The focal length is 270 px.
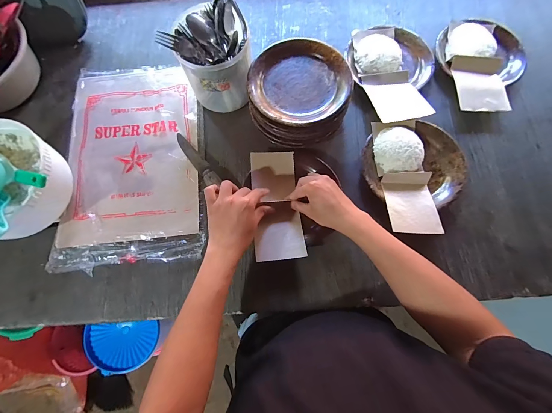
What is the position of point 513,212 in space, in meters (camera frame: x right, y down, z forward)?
(0.449, 0.011, 0.510)

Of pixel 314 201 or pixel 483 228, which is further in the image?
pixel 483 228

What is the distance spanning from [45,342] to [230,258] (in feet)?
3.840

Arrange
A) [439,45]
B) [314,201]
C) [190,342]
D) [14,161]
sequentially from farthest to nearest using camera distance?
[439,45], [14,161], [314,201], [190,342]

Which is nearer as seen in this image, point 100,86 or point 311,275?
point 311,275

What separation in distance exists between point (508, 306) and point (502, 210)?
0.736 m

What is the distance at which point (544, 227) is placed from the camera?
1.661 ft

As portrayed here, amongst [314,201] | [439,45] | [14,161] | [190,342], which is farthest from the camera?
[439,45]

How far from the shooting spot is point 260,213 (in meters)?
0.472

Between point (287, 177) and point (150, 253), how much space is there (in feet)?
0.966

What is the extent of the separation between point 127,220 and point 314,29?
607 millimetres

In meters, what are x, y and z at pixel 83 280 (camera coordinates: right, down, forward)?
(-0.350, 0.135, 0.491)

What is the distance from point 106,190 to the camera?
539 millimetres

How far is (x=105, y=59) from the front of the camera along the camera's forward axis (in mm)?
634

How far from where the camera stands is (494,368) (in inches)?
11.26

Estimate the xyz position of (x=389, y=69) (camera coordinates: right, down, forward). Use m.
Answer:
(0.245, -0.295, 0.580)

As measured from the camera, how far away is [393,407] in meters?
0.250

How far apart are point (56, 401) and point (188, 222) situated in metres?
1.411

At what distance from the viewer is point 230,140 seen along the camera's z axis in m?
0.575

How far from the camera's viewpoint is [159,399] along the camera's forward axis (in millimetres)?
308

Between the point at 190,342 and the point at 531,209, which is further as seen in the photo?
the point at 531,209

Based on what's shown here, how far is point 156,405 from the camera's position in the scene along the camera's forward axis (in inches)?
12.03

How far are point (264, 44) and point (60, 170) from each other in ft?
1.664
